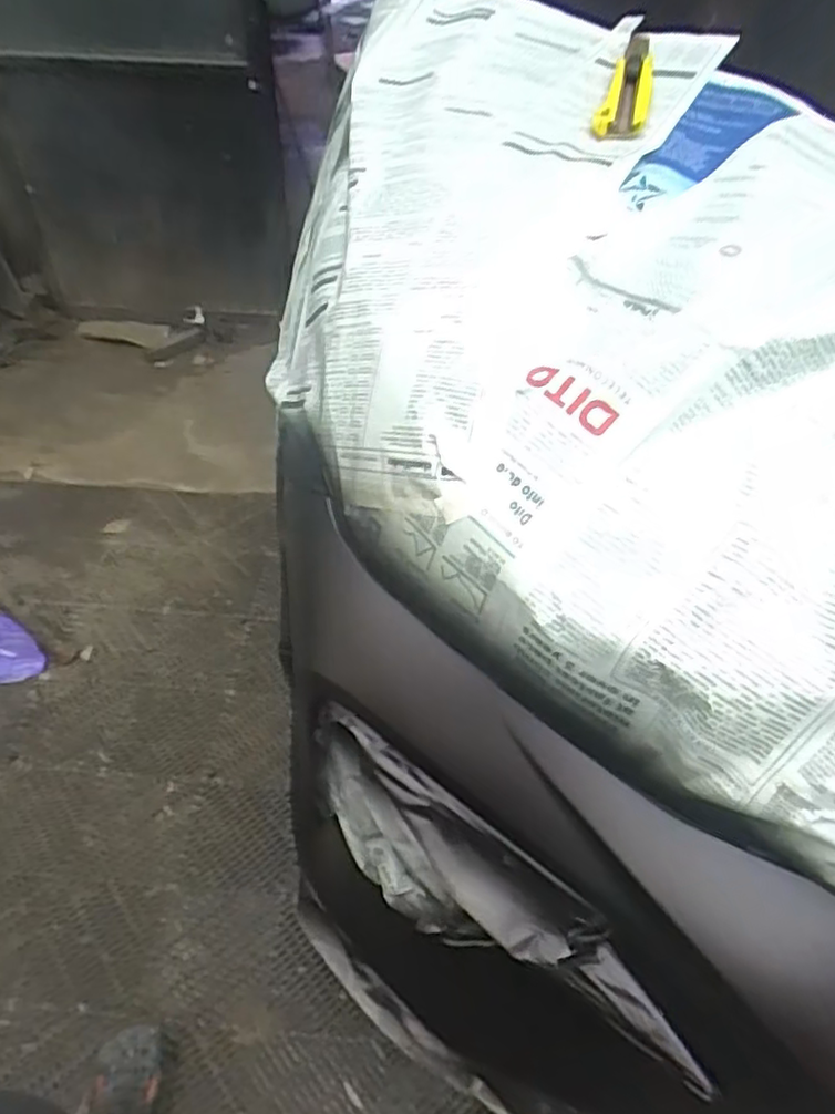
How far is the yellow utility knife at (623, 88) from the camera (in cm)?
64.2
